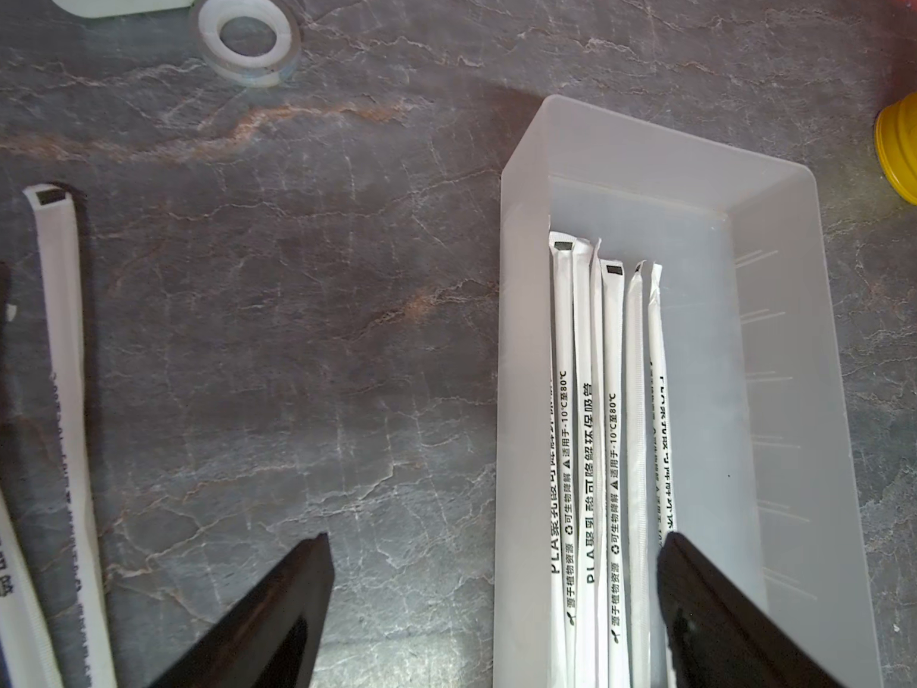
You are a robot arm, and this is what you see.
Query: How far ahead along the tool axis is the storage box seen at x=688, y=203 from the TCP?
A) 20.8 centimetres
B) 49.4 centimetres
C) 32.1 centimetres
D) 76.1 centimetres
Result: A
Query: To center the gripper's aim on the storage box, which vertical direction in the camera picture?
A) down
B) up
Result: B
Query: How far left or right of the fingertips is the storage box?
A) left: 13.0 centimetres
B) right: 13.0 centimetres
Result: B
